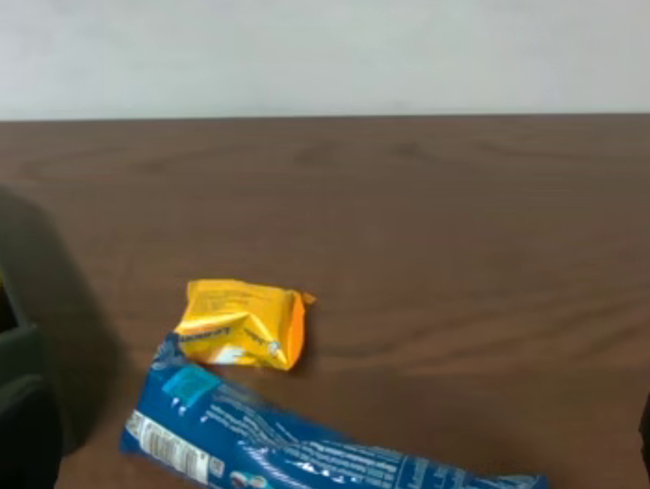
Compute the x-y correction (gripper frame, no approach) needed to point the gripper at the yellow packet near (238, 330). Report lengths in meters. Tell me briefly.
Shift 0.057 m to the left and 0.120 m down.

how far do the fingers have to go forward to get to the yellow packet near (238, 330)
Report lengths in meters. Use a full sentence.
The forward distance from the fingertips along the approach axis to the yellow packet near (238, 330) is 0.182 m.

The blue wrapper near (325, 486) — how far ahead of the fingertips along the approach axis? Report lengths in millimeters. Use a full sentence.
Moving straight along its axis, the tool tip reaches the level of the blue wrapper near (325, 486) after 88 mm.

